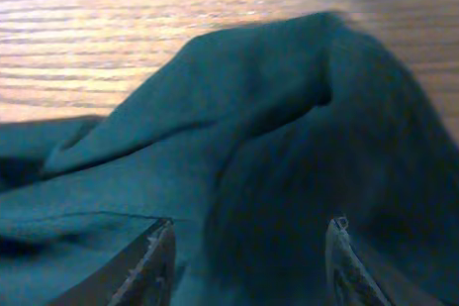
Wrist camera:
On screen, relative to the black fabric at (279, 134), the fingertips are lower.
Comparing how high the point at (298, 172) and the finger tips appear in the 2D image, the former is higher.
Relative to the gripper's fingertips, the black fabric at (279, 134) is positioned 1 centimetre right, 1 centimetre up and 5 centimetres forward.
